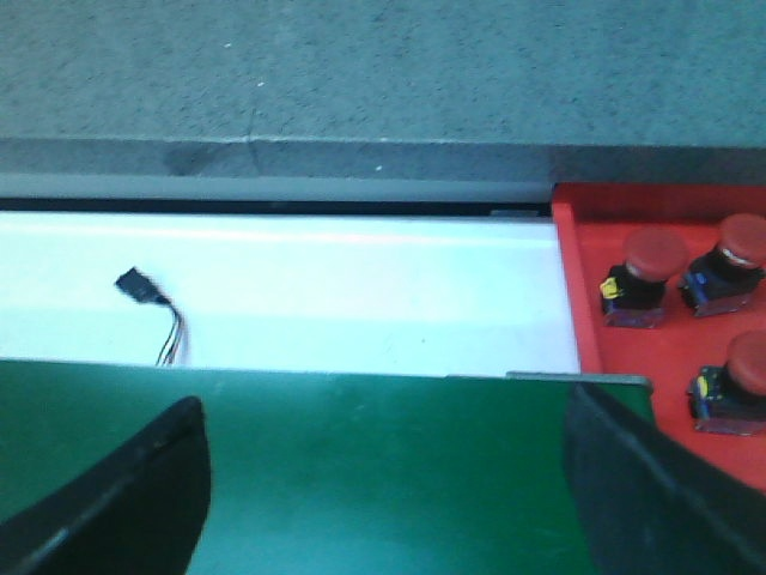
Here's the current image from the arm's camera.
What forward distance along the gripper's axis separates the fingertips from the red tray @ column 670, row 361 in centimetres? 24.9 cm in the pointing direction.
In image terms, is the red tray @ column 670, row 361 left of the end effector? No
